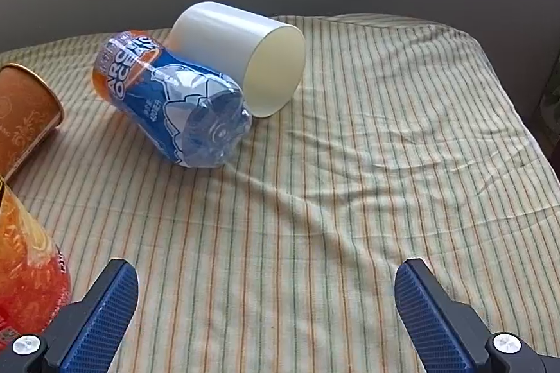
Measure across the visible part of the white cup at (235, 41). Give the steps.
Physical size: about 10.8 cm
Endpoints: (190, 7), (297, 88)
Size in pixels = sqrt((297 - 190)^2 + (88 - 7)^2) = 134 px
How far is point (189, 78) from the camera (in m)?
0.23
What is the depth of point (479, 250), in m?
0.21
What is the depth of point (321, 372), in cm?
17.1
